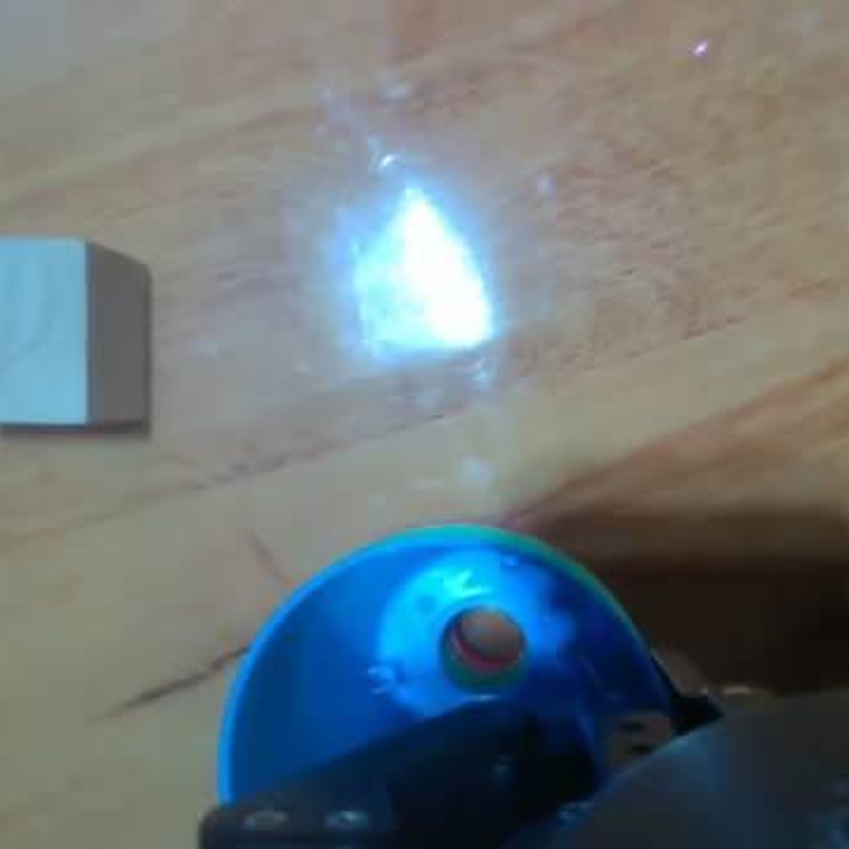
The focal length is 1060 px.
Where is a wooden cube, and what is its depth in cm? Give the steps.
Pixel: (27, 305)
Opposite edges: (28, 239), (28, 423)
Size in the image = 423 - 239 = 184 px
Physical size ≈ 4.7 cm
Distance = focal length · physical size / size in the image = 1060 · 4.7 / 184 = 27.1 cm
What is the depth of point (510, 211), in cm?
32.4
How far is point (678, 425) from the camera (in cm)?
32.7
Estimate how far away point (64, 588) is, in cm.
33.3
